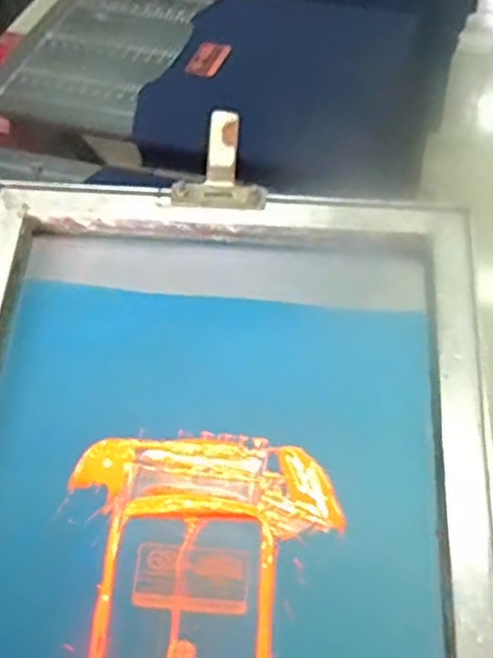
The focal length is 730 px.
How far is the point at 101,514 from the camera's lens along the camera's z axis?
1.709 feet

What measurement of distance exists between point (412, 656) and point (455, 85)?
2381mm

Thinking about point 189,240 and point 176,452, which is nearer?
point 176,452

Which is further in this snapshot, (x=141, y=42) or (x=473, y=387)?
(x=141, y=42)

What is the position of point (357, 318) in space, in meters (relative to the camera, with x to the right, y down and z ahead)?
(0.088, -0.005, 0.586)

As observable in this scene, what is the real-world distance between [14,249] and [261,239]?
209 mm

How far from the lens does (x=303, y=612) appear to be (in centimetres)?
48.6

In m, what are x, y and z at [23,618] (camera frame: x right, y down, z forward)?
(-0.152, 0.197, 0.471)

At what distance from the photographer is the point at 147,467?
54.0 centimetres

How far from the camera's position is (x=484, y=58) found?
2532mm

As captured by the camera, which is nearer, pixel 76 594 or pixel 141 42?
pixel 76 594

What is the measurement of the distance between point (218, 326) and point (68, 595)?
0.24 metres

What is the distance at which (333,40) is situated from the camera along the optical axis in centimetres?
120.6

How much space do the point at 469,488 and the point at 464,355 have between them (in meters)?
0.11

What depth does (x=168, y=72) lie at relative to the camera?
45.14 inches

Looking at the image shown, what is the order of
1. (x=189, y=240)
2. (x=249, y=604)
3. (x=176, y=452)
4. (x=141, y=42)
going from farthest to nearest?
(x=141, y=42) → (x=189, y=240) → (x=176, y=452) → (x=249, y=604)

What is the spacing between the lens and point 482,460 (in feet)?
1.70

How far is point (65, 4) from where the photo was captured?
1.29 meters

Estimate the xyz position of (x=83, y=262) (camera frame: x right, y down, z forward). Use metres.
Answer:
(-0.143, -0.054, 0.655)

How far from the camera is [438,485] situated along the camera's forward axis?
51.3cm

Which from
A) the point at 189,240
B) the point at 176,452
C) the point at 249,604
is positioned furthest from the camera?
the point at 189,240

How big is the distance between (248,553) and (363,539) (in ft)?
0.27

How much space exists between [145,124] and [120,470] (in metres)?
0.65
